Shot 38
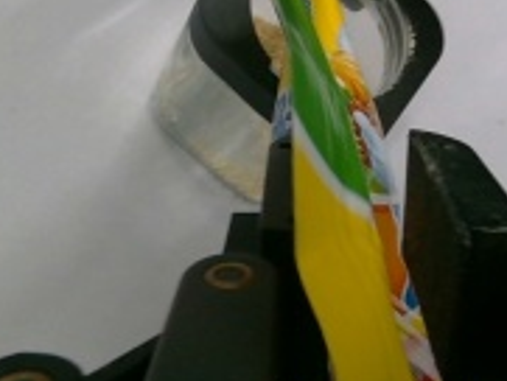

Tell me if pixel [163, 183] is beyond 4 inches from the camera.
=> Yes.
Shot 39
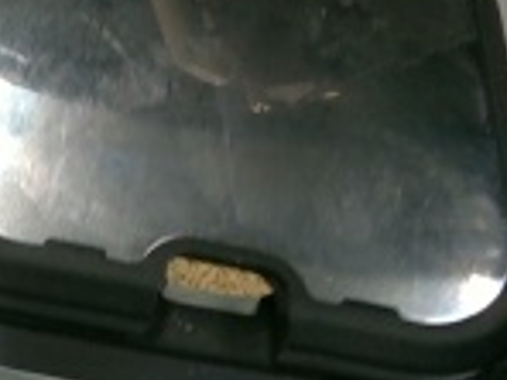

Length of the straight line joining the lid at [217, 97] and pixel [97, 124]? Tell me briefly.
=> Looks like 0.6 inches.
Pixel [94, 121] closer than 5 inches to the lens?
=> Yes.
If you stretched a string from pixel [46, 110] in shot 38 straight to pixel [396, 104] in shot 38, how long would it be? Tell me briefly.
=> Around 5.2 inches.
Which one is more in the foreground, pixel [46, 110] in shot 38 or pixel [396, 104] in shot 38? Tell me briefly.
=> pixel [396, 104] in shot 38
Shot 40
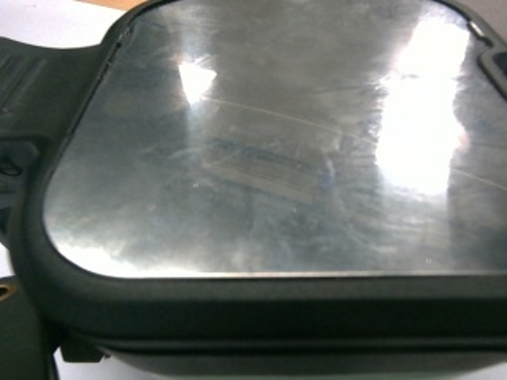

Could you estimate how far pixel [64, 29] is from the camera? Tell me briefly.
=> Roughly 9.9 inches from the viewpoint.
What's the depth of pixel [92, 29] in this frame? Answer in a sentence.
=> It's 9.8 inches away.
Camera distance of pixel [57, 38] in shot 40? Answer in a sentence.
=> Pixel [57, 38] in shot 40 sits about 9.6 inches away.
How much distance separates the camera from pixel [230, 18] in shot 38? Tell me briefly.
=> Roughly 7.2 inches.
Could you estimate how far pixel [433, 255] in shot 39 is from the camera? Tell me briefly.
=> 3.6 inches from the camera.
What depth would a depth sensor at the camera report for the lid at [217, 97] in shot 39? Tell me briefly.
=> Somewhere near 3.8 inches.
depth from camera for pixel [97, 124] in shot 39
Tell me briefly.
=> 3.5 inches from the camera.
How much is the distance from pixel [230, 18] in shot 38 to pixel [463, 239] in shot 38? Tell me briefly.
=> approx 5.1 inches
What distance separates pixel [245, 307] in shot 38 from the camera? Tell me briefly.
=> 2.7 inches.
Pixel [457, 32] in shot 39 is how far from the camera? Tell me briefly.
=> 4.3 inches.
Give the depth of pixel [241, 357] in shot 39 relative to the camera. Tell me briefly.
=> About 3.3 inches from the camera.
